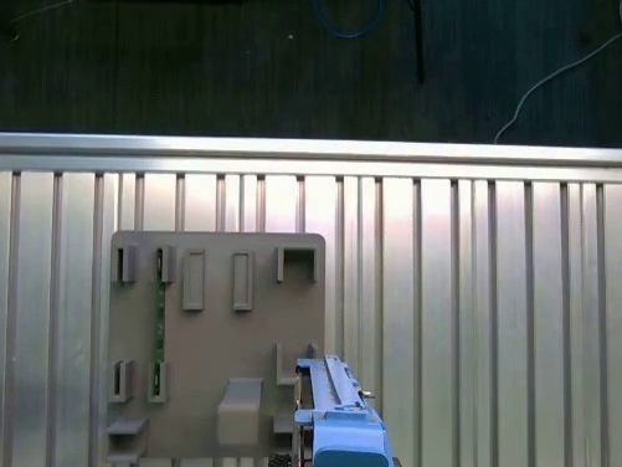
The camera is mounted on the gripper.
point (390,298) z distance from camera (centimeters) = 49.5
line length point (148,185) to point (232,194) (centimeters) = 8.3
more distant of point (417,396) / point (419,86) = point (419,86)
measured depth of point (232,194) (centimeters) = 49.2
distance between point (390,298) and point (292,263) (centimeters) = 10.6
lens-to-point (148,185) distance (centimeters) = 48.6
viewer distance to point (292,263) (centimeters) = 47.8
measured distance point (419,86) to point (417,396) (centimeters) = 109.0
